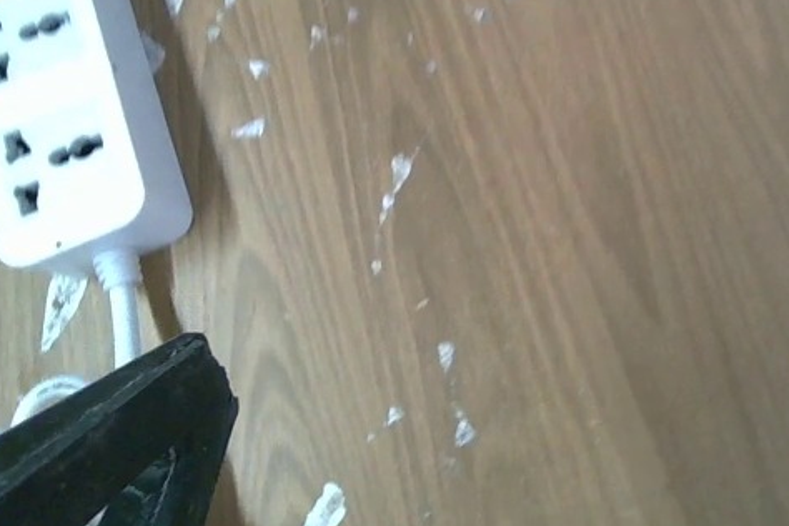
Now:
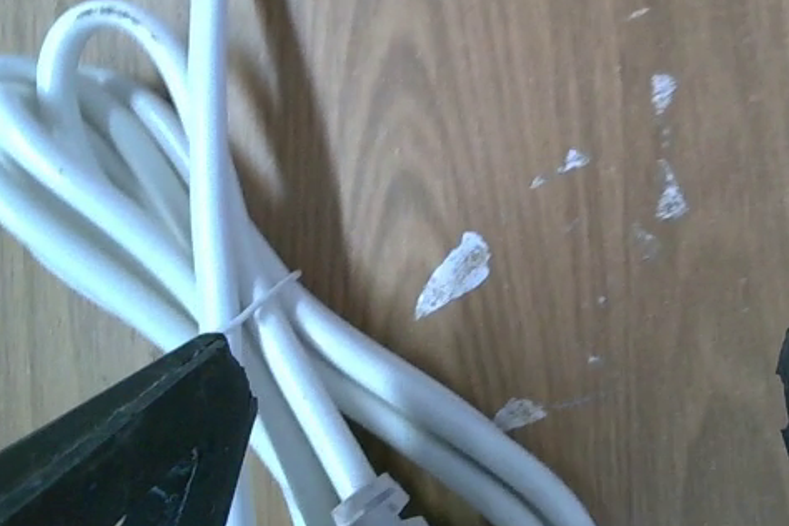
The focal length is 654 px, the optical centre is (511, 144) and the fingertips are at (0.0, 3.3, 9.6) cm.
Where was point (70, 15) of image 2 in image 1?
[33, 393]
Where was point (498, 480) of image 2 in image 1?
out of view
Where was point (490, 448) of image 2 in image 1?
out of view
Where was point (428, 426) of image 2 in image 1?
out of view
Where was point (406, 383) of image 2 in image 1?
out of view
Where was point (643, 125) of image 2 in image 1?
[436, 380]
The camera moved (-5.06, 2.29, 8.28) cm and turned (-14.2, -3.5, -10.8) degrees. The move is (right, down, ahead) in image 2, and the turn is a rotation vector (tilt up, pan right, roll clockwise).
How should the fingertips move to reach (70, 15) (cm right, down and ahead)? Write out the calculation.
Match in image 1: (33, 393)
Lens distortion: small
With the camera's turn undone = (33, 393) rotated by (14.2, 3.5, 10.8) degrees = (90, 134)
Shift in y = 134 − 15 = 119 px
Pixels from centre = 134 − 144 = -10 px
Depth = (focal length × move down − pixels from centre × move ahead) / shift = (654 × 2.29 − (-10) × 8.28) / 119 = (1497.66 − (-82.8)) / 119 = 1580.46 / 119 = 13.3 cm
Right of the camera ≈ -9.1 cm
Down from the camera ≈ -2.7 cm
Offset = (right, down, depth) − fingertips = (-9.1, -2.7, 13.3) − (0.0, 3.3, 9.6) = (-9.1, -6.0, 3.7) cm
Between the fingers? no
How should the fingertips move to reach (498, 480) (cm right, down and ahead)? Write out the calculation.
Match in image 1: out of view, so can't triangulate
Estimated depth ≈ 13.4 cm
Right of the camera = (x − centre x) × depth / focal length = (498 − 511) × 13.4 / 654 = -0.3 cm
Down from the camera = (y − centre y) × depth / focal length = (480 − 144) × 13.4 / 654 = 6.9 cm
Offset = (right, down, depth) − fingertips = (-0.3, 6.9, 13.4) − (0.0, 3.3, 9.6) = (-0.3, 3.6, 3.8) cm
Between the fingers? no
